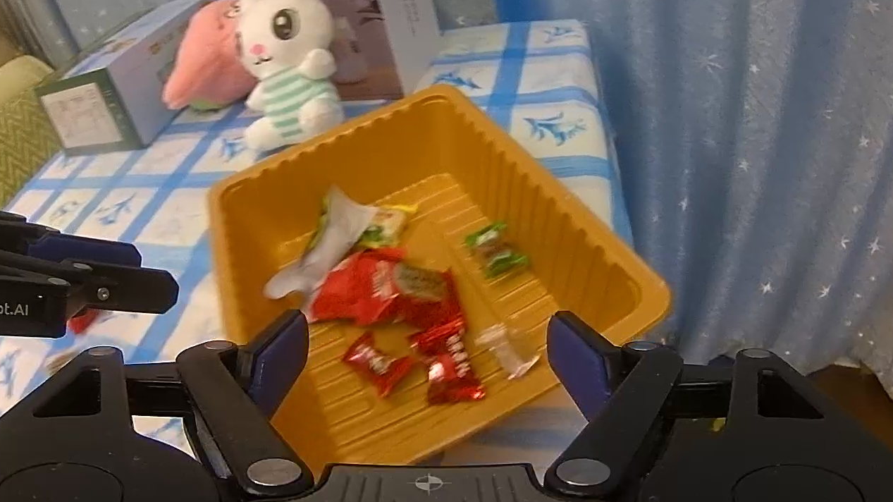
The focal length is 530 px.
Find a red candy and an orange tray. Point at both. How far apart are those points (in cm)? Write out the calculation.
Red candy: pixel (384, 372), depth ≈ 29.7 cm
Orange tray: pixel (430, 153), depth ≈ 43.8 cm
Offset in the image plane ≈ 14.1 cm
Depth offset = 43.8 - 29.7 = 14.1 cm
Straight-line distance = √(offset in the image plane² + depth offset²) = √(14.1² + 14.1²) = 19.9 cm
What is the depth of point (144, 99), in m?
0.634
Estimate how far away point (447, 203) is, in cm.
41.6
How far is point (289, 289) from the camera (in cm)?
34.8
